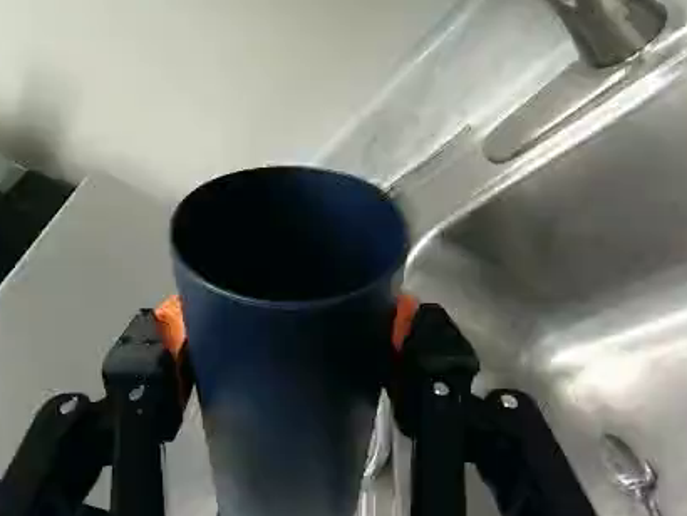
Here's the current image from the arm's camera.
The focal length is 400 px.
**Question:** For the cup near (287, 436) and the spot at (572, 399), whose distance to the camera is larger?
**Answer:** spot at (572, 399)

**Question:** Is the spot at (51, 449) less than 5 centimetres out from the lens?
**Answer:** No

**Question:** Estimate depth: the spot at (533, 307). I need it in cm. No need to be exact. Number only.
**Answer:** 46

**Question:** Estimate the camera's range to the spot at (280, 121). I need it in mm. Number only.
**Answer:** 502

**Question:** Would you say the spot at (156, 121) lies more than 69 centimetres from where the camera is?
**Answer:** No

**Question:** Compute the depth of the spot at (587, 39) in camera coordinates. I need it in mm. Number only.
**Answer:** 309

